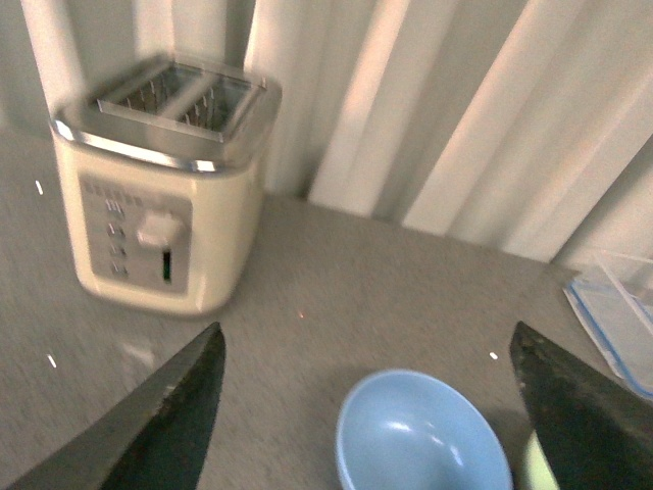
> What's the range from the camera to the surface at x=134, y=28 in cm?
49.1 centimeters
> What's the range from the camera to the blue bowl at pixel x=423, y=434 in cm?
34.7 centimeters
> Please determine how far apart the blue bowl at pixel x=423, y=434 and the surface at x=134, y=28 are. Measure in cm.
55.2 centimeters
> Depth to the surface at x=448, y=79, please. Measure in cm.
50.9 centimeters
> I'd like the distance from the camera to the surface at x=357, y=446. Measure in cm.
32.0 centimeters
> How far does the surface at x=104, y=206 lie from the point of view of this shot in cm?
30.6 centimeters
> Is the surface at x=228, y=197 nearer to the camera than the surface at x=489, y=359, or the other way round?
the surface at x=228, y=197
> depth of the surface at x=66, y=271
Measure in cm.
40.0 centimeters
